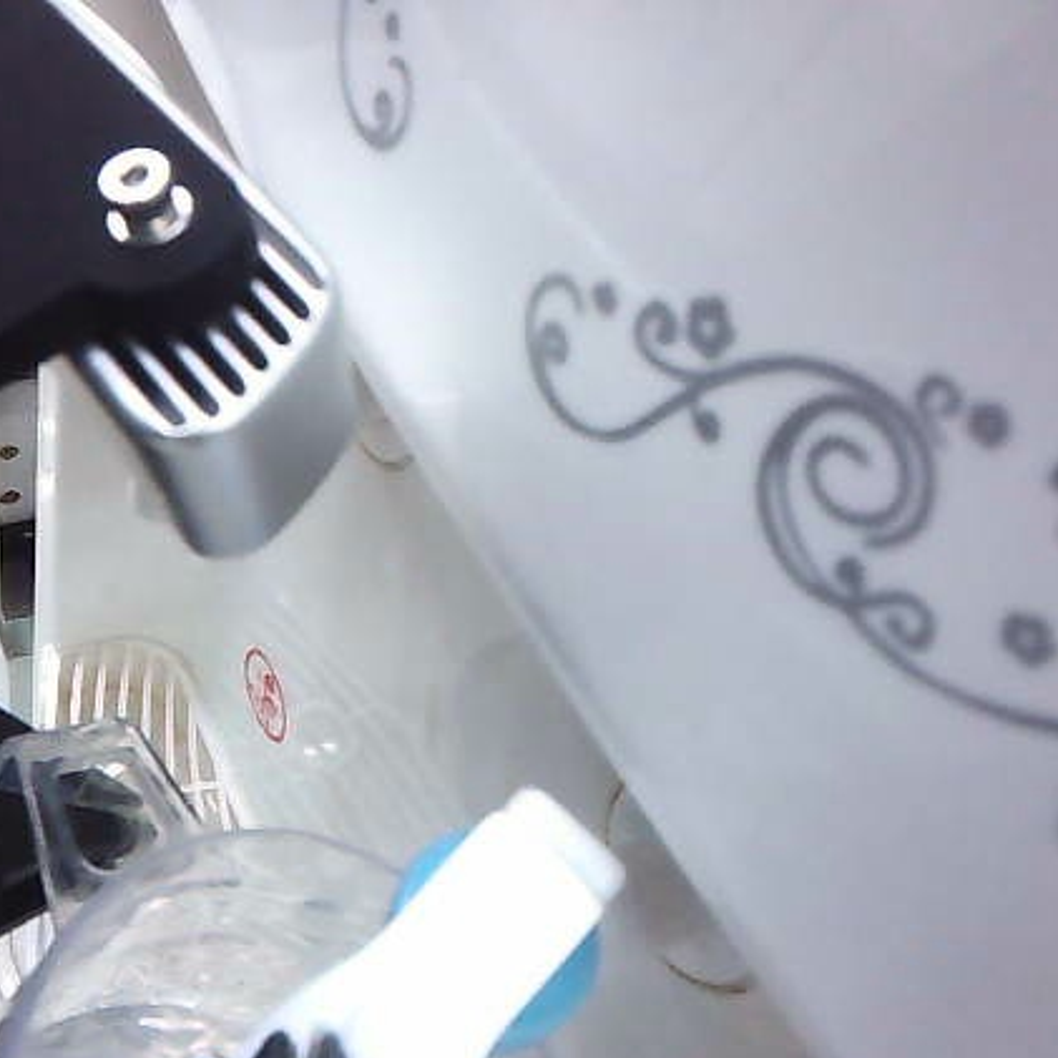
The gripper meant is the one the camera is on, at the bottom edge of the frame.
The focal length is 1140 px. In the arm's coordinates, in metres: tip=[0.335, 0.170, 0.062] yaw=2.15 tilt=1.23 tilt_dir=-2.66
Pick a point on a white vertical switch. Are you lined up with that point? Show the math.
White vertical switch: at (448, 966)
Where the gripper would land if lowered vertically: (292, 1044)
Error right in the image ≈ 0.014 m
Error up in the image ≈ 0.008 m
Image right, in the arm's axes = (cos(yaw), sin(yaw)) = (cos(2.15), sin(2.15)) = (-0.547, 0.837)
Image up, in the arm's axes = (-sin(yaw), cos(yaw)) = (-0.837, -0.547)
Move = error right × image right + error up × image up = 0.014 × (-0.547, 0.837) + 0.008 × (-0.837, -0.547) = (-0.014, 0.007) m
New position = tip + move = (0.335, 0.170) + (-0.014, 0.007) = (0.321, 0.177) m
Length of the move = √((-0.014)² + 0.007²) = 0.016 m
Lined up (within 0.02 m)? 0.016 < 0.02, so yes
